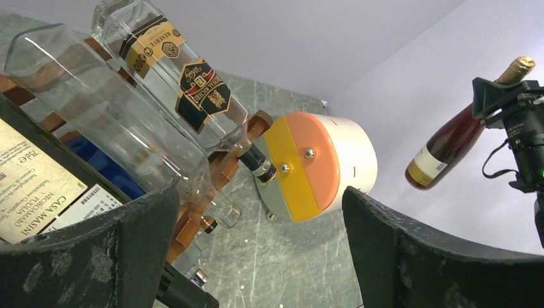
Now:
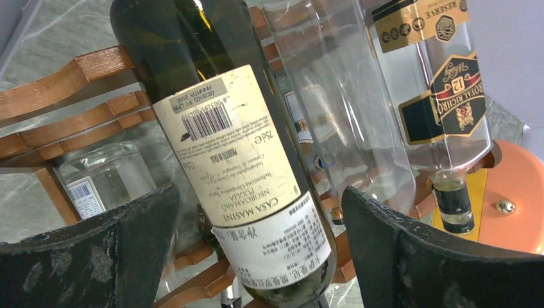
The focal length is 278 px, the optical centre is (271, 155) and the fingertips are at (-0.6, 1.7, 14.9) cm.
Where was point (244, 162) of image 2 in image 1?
[16, 180]
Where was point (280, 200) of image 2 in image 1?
[67, 197]
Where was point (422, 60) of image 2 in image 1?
[167, 73]
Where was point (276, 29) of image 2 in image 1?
[35, 88]
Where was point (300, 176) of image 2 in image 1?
[82, 174]
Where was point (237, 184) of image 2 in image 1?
[18, 199]
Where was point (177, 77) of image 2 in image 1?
out of view
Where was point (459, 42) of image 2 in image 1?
[186, 55]
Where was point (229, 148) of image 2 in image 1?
out of view
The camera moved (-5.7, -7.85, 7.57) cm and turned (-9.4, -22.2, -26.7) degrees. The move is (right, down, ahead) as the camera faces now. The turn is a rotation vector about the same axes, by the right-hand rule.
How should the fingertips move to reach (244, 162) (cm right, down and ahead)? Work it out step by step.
Match in image 1: (16, 180)
Lens distortion: small
Without the rotation = (16, 180) rotated by (9.4, 22.2, 26.7) degrees = (183, 62)
Shift in y = 62 - 162 = -100 px
Pixels from centre = 62 - 155 = -93 px
Depth = (focal length * move down - pixels from centre * move ahead) / shift = (278 * (-7.85) - (-93) * 7.57) / (-100) = (-2182.3 - (-704.01)) / (-100) = -1478.29 / (-100) = 14.8 cm
Right of the camera = (x - centre x) * depth / focal length = (244 - 271) * 14.8 / 278 = -1.4 cm
Down from the camera = (y - centre y) * depth / focal length = (162 - 155) * 14.8 / 278 = 0.4 cm
Offset = (right, down, depth) - fingertips = (-1.4, 0.4, 14.8) - (-0.6, 1.7, 14.9) = (-0.8, -1.3, -0.1) cm
Is that point where the fingertips would close? maybe
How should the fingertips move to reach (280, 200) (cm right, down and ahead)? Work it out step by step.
Match in image 1: (67, 197)
Lens distortion: small
Without the rotation = (67, 197) rotated by (9.4, 22.2, 26.7) degrees = (209, 91)
Shift in y = 91 - 200 = -109 px
Pixels from centre = 91 - 155 = -64 px
Depth = (focal length * move down - pixels from centre * move ahead) / shift = (278 * (-7.85) - (-64) * 7.57) / (-109) = (-2182.3 - (-484.48)) / (-109) = -1697.82 / (-109) = 15.6 cm
Right of the camera = (x - centre x) * depth / focal length = (280 - 271) * 15.6 / 278 = 0.5 cm
Down from the camera = (y - centre y) * depth / focal length = (200 - 155) * 15.6 / 278 = 2.5 cm
Offset = (right, down, depth) - fingertips = (0.5, 2.5, 15.6) - (-0.6, 1.7, 14.9) = (1.1, 0.8, 0.7) cm
Is that point where the fingertips would close? yes
